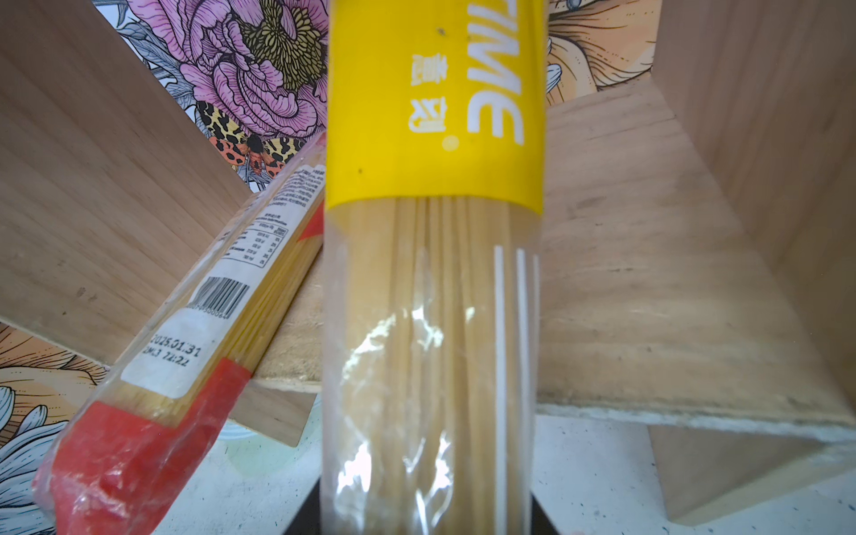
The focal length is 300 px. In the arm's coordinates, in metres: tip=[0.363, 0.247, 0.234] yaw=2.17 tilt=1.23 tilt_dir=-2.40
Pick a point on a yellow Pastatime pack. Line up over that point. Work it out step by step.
Yellow Pastatime pack: at (438, 71)
Where the gripper would land: (428, 463)
Gap right in the picture ~ 0.037 m
Gap up in the picture ~ 0.059 m
Picture right, in the arm's axes = (cos(yaw), sin(yaw)) = (cos(2.17), sin(2.17)) = (-0.564, 0.826)
Picture up, in the arm's axes = (-sin(yaw), cos(yaw)) = (-0.826, -0.564)
Move = gap right * picture right + gap up * picture up = 0.037 * (-0.564, 0.826) + 0.059 * (-0.826, -0.564) = (-0.070, -0.003) m
Goal = tip + move = (0.363, 0.247) + (-0.070, -0.003) = (0.293, 0.244) m
Length of the move = sqrt((-0.070)**2 + (-0.003)**2) = 0.070 m
Lined up before moving (within 0.02 m)? 0.070 >= 0.02, so no
